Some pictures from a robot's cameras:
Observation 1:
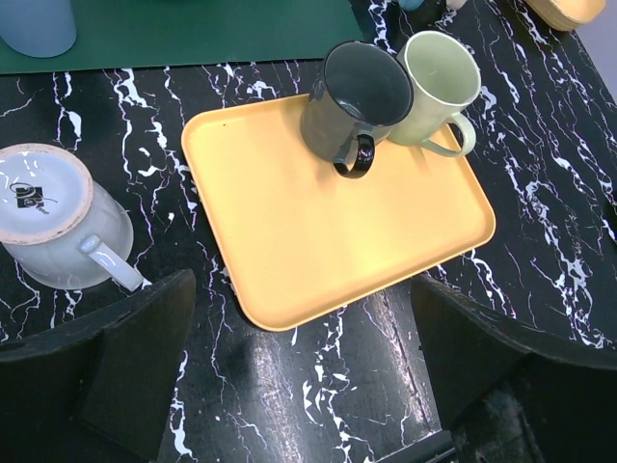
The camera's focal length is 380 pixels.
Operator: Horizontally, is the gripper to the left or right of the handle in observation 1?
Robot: Right.
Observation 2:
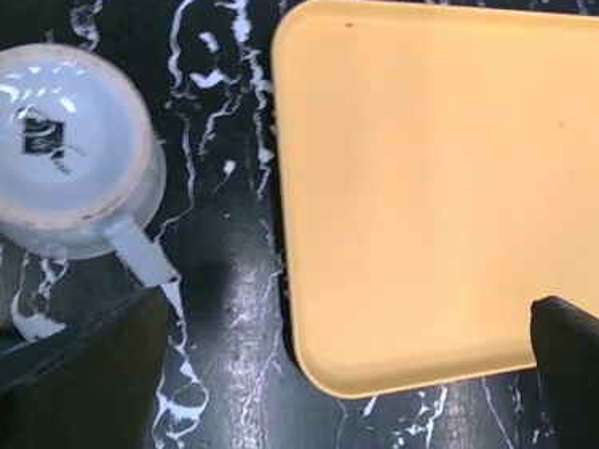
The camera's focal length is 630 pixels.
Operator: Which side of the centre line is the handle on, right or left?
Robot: Left.
